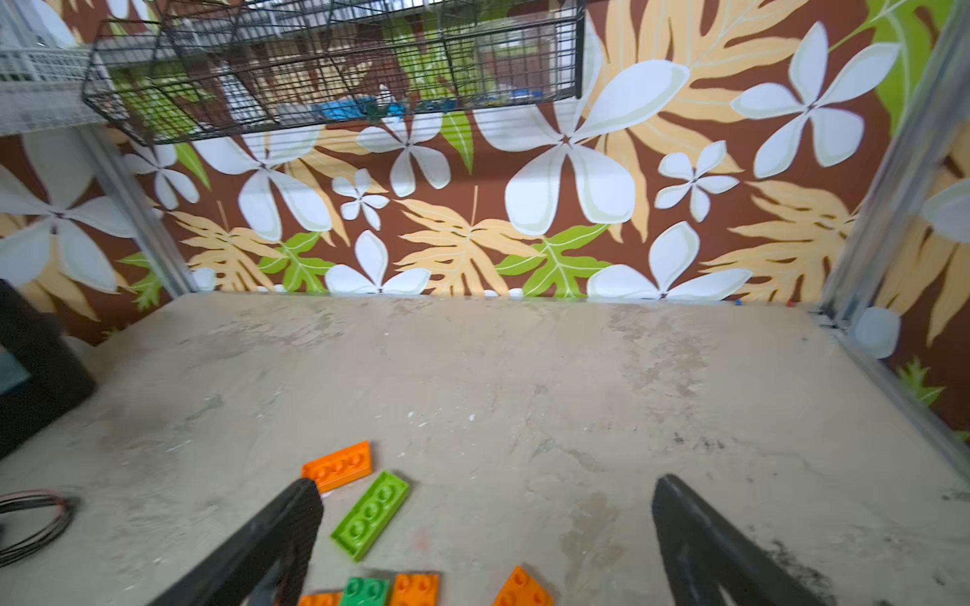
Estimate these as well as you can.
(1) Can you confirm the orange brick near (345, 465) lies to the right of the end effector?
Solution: no
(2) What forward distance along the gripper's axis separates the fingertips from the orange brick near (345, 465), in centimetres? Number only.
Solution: 16.8
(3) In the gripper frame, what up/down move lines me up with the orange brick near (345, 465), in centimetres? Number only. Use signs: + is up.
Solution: -19.6
